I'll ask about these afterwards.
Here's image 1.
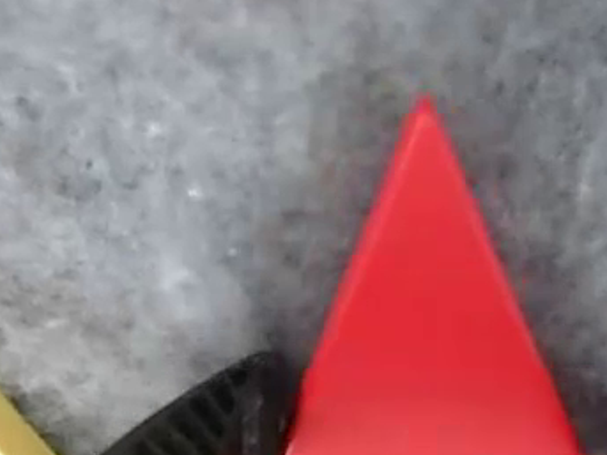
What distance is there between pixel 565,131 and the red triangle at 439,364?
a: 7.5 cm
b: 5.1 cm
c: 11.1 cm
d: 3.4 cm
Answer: d: 3.4 cm
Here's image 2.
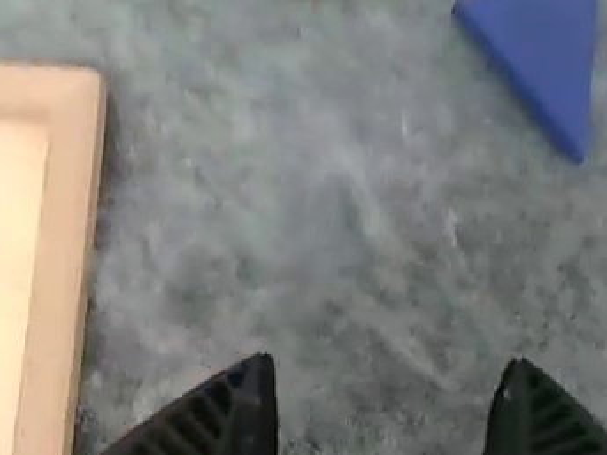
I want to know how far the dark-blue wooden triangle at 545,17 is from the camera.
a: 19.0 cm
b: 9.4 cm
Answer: a: 19.0 cm
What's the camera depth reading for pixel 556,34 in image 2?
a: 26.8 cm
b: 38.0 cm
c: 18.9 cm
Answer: c: 18.9 cm
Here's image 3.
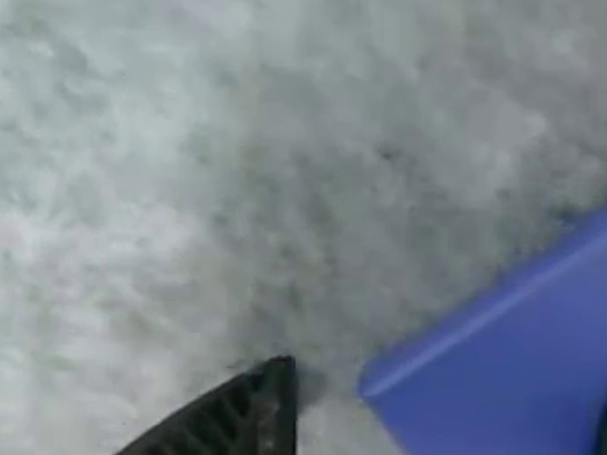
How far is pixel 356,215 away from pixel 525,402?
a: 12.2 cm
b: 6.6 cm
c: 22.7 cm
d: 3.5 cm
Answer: d: 3.5 cm
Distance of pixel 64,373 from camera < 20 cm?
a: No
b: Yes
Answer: b: Yes
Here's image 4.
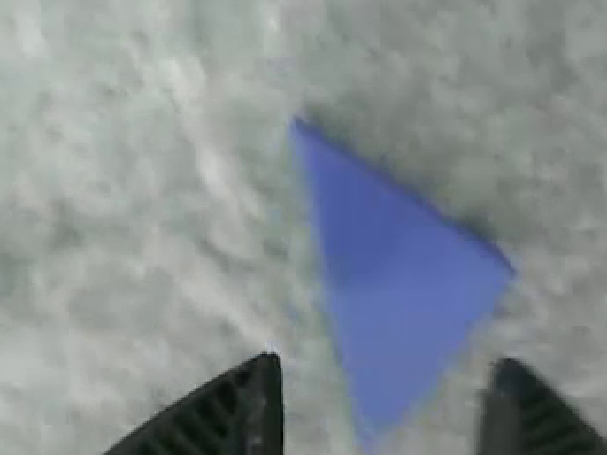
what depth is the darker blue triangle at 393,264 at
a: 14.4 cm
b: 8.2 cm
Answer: a: 14.4 cm
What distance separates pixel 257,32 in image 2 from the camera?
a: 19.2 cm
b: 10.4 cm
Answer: a: 19.2 cm
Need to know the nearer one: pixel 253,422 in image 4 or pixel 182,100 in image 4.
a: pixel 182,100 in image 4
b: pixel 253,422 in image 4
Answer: b: pixel 253,422 in image 4
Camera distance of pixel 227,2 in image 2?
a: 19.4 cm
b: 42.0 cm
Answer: a: 19.4 cm
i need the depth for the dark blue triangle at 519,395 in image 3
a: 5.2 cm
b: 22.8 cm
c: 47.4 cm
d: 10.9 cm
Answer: d: 10.9 cm
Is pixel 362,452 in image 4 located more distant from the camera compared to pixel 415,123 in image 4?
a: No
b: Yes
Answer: b: Yes
